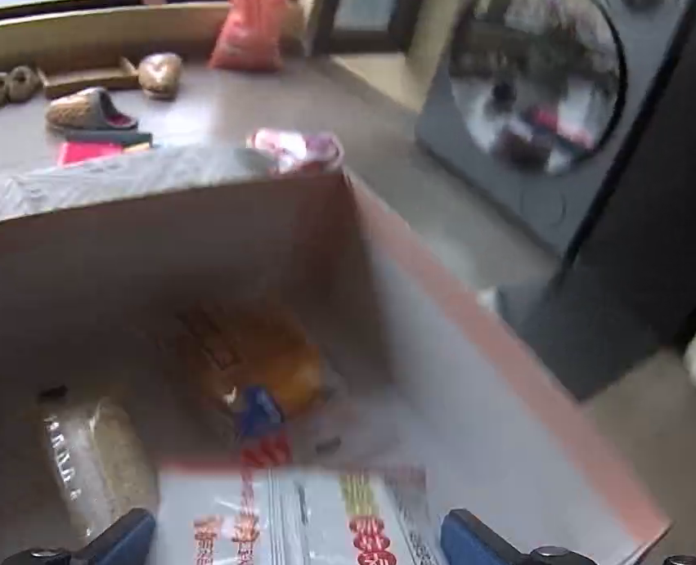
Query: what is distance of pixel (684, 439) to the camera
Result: Estimated at 109 cm.
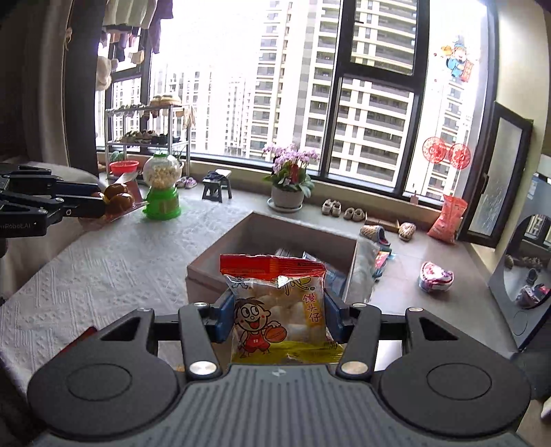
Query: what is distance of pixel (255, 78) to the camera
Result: Estimated at 202 cm.
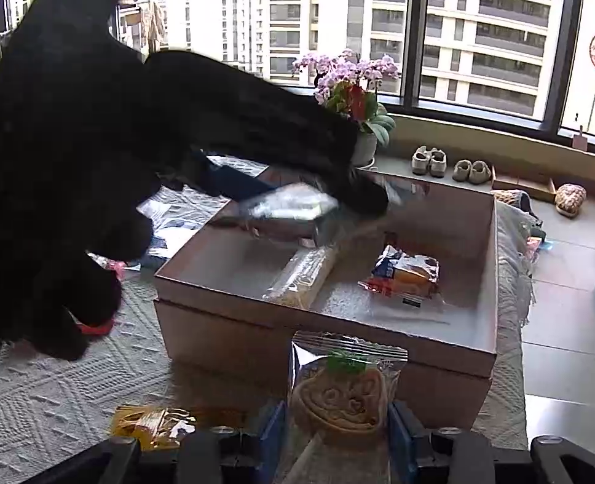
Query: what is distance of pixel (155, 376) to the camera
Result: Estimated at 28 cm.
